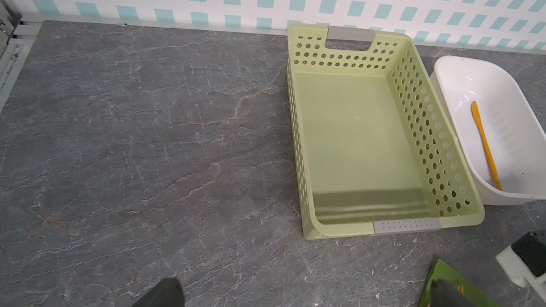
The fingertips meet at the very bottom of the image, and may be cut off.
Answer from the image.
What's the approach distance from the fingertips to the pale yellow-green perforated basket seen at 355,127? Only counting the approach direction, the pale yellow-green perforated basket seen at 355,127 is forward of the fingertip plane by 13.2 inches.
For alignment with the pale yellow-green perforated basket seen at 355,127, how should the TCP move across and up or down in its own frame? The in-plane displacement from the gripper axis to the pale yellow-green perforated basket seen at 355,127 amounts to 3.5 inches to the right and 3.4 inches down.
